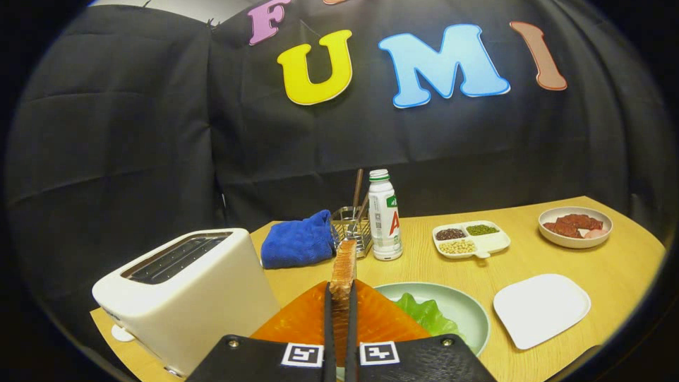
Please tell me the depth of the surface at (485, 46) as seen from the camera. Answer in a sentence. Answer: The camera is 17 inches from the surface at (485, 46).
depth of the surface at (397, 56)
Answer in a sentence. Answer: It's roughly 23 inches from the lens.
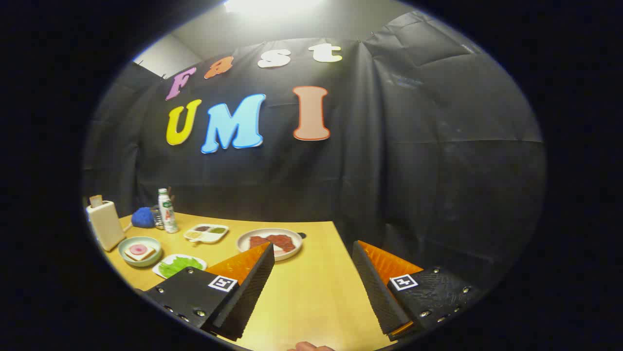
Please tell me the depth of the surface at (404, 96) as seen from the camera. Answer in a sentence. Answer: The camera is 17 inches from the surface at (404, 96).
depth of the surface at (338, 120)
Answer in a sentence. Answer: It's roughly 22 inches from the lens.
